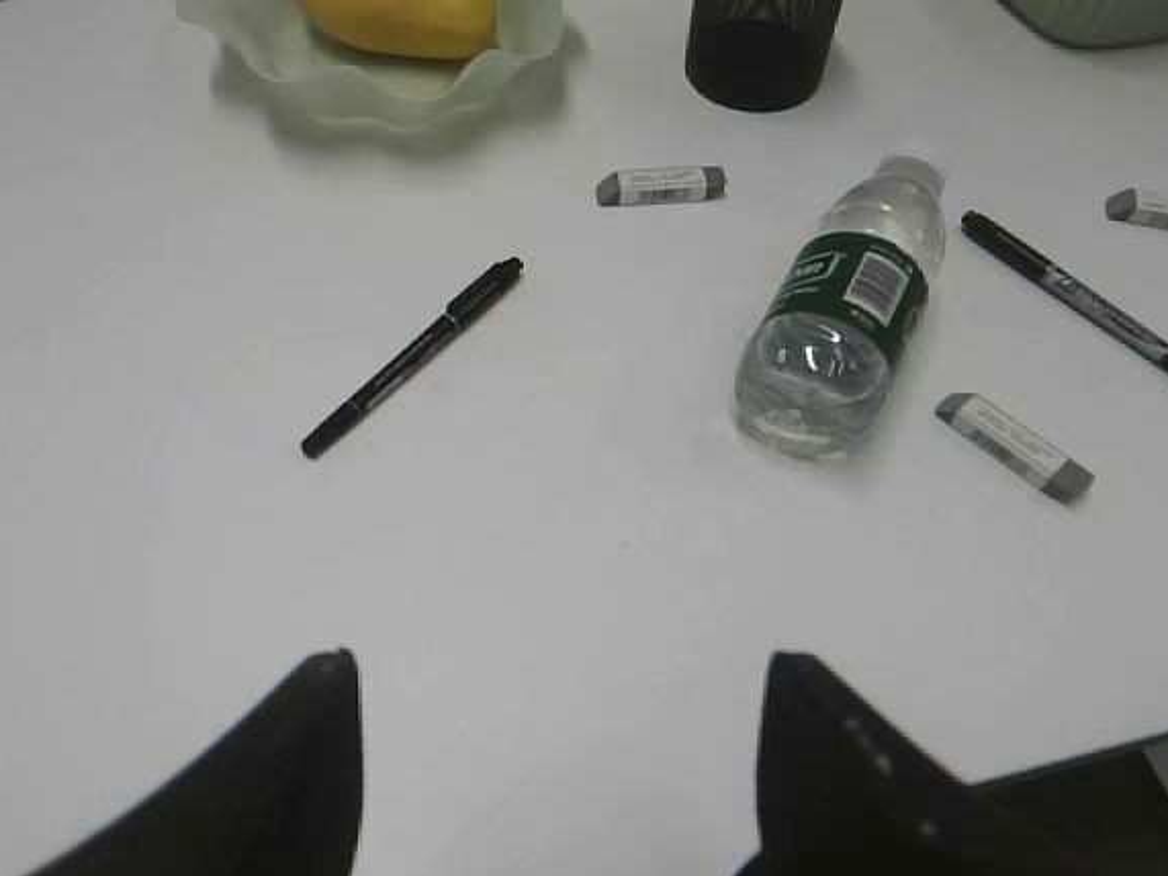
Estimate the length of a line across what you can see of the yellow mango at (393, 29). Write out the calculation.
Real span ≈ 9.6 cm
Endpoints: (322, 29), (493, 29)
Span in the image = 493 − 322 = 171 px
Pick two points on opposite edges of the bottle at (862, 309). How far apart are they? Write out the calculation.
Real span ≈ 5.3 cm
Endpoints: (790, 273), (909, 333)
Span in the image = √((909 − 790)² + (333 − 273)²) = 133 px
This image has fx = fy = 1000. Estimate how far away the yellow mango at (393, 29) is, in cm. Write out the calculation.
Depth = focal length × real span / span in the image = 1000 × 9.6 / 171 = 56.1 cm
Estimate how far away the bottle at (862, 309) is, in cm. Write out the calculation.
Depth = focal length × real span / span in the image = 1000 × 5.3 / 133 = 39.8 cm
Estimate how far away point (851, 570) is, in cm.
39.6
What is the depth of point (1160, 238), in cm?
50.7
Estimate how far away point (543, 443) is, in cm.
42.8
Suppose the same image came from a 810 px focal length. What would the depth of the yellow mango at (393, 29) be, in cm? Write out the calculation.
Depth = focal length × real span / span in the image = 810 × 9.6 / 171 = 45.5 cm
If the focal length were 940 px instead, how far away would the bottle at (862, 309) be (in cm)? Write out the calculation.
Depth = focal length × real span / span in the image = 940 × 5.3 / 133 = 37.5 cm
